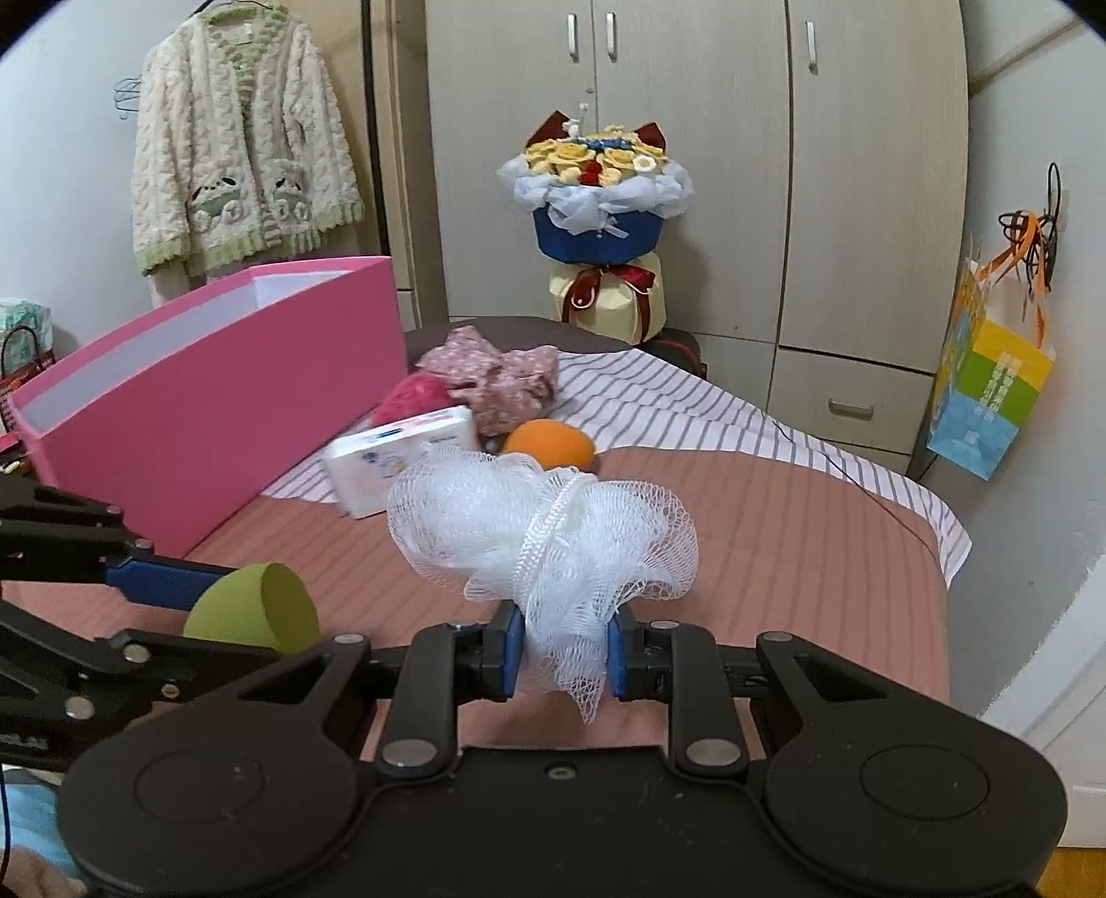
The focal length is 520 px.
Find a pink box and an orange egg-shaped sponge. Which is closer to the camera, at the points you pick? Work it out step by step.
Pink box: at (171, 419), depth ~ 21.9 cm
Orange egg-shaped sponge: at (558, 444), depth ~ 27.0 cm
Depths: 21.9 < 27.0
Closer to the camera: pink box
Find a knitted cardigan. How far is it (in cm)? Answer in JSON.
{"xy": [243, 166], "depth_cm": 77.7}
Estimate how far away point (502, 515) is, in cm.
13.3
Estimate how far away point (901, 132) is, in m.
0.580
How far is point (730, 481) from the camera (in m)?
0.293
